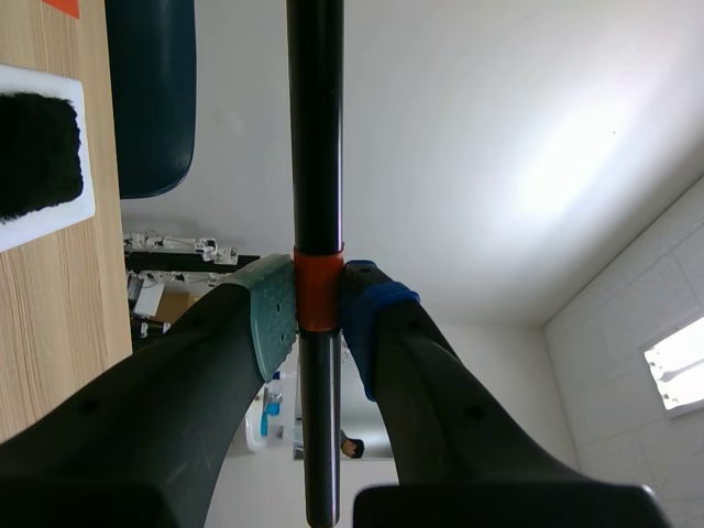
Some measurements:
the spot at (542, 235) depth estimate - 79.1 in
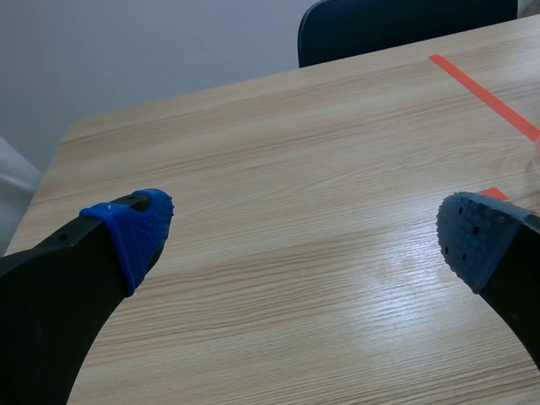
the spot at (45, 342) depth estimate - 2.6 in
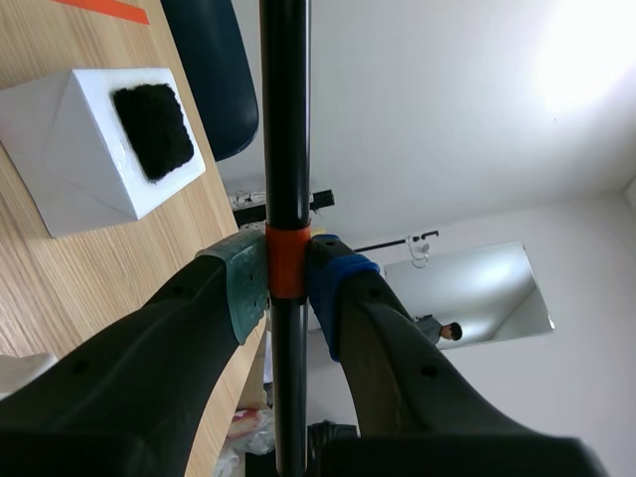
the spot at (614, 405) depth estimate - 80.1 in
